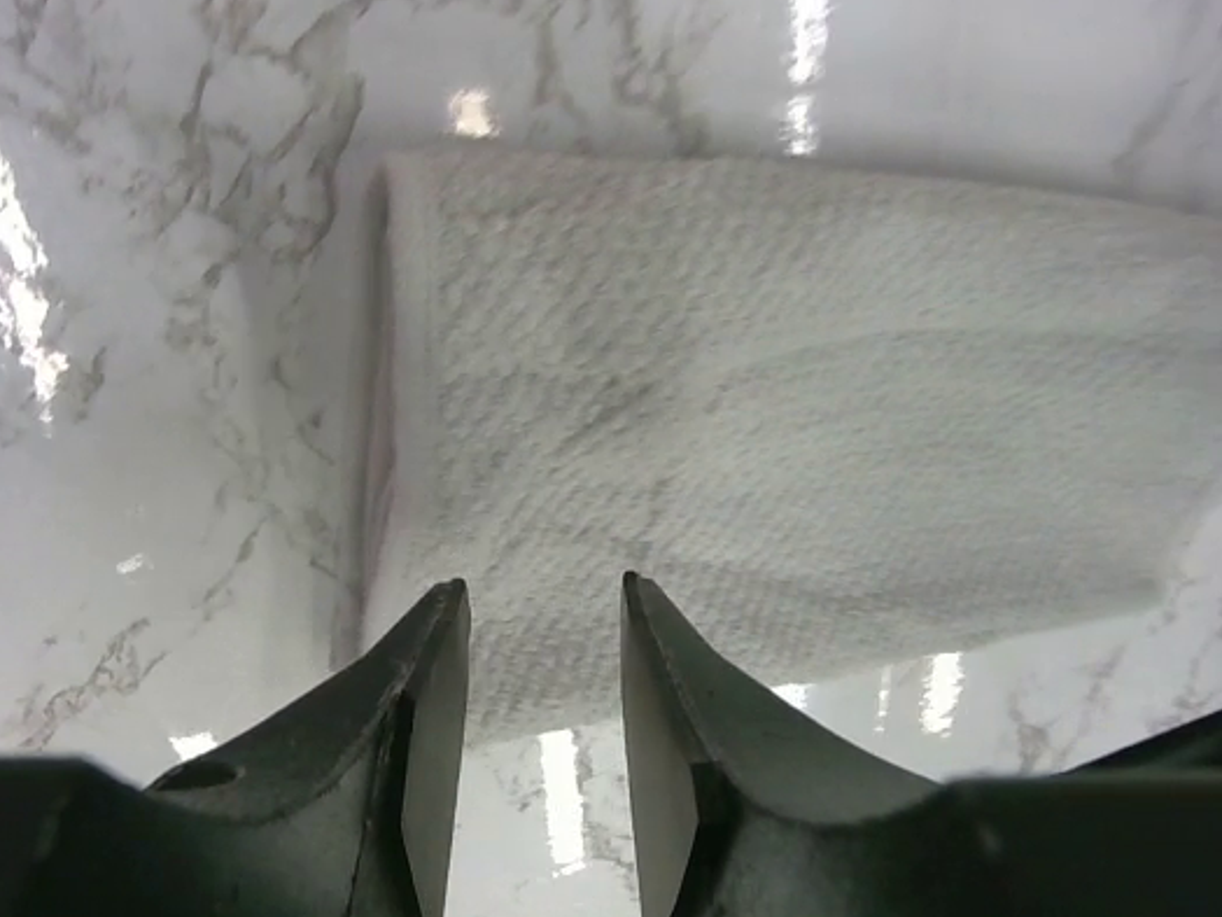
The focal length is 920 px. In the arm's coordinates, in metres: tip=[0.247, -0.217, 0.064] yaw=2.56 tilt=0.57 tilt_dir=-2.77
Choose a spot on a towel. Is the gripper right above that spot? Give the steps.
Towel: at (892, 416)
Going straight down, the gripper lands at: (487, 526)
Error right in the image ≈ 0.093 m
Error up in the image ≈ 0.010 m
Image right, in the arm's axes = (cos(yaw), sin(yaw)) = (cos(2.56), sin(2.56)) = (-0.836, 0.549)
Image up, in the arm's axes = (-sin(yaw), cos(yaw)) = (-0.549, -0.836)
Move = error right × image right + error up × image up = 0.093 × (-0.836, 0.549) + 0.010 × (-0.549, -0.836) = (-0.083, 0.043) m
New position = tip + move = (0.247, -0.217) + (-0.083, 0.043) = (0.164, -0.174) m
Length of the move = √((-0.083)² + 0.043²) = 0.093 m
Lined up (within 0.02 m)? 0.093 ≥ 0.02, so no
